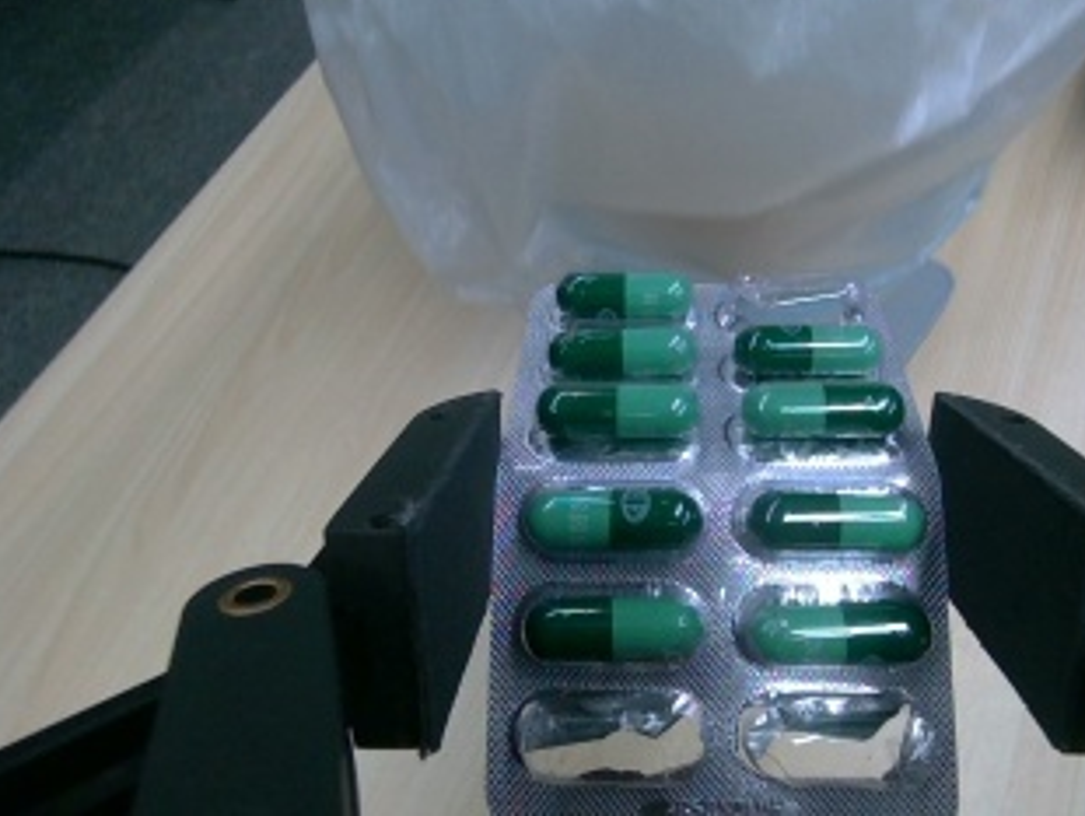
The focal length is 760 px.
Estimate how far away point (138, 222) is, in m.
1.402
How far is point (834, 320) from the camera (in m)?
0.098
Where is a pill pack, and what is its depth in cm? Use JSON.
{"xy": [722, 667], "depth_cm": 7.4}
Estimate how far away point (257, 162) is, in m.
0.462
